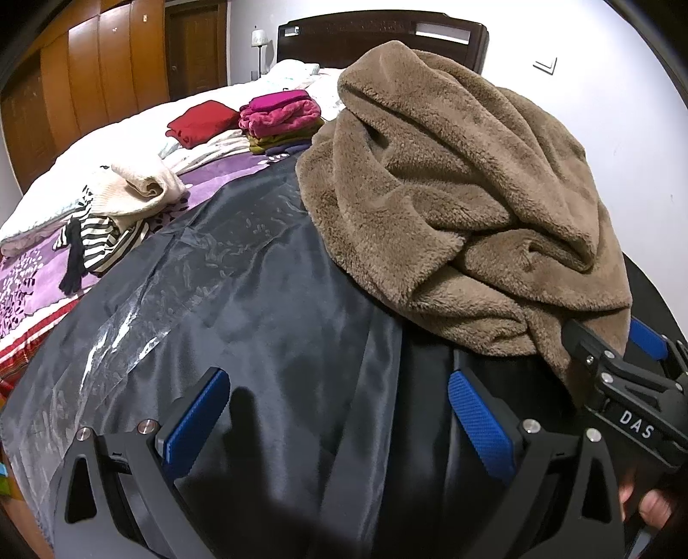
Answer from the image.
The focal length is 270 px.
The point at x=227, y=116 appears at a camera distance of 74.9cm.
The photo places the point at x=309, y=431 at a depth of 10.9cm.
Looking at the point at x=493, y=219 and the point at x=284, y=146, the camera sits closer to the point at x=493, y=219.
